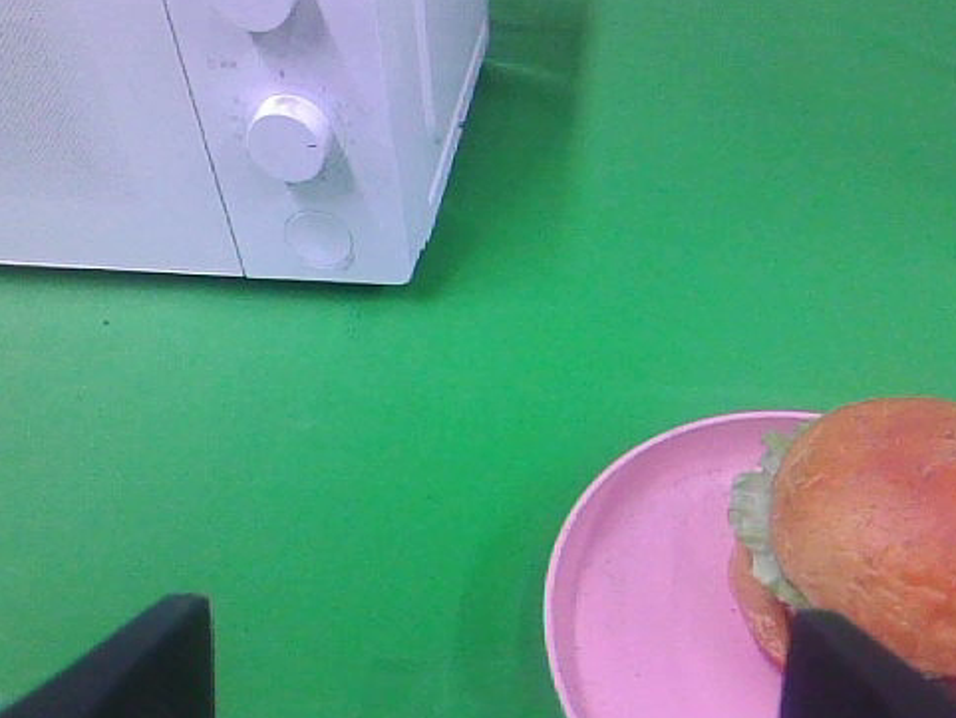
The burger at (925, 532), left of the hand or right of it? Right
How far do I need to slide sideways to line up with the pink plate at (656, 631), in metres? Right 0.064 m
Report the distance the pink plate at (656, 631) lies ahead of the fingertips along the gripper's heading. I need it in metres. About 0.235 m
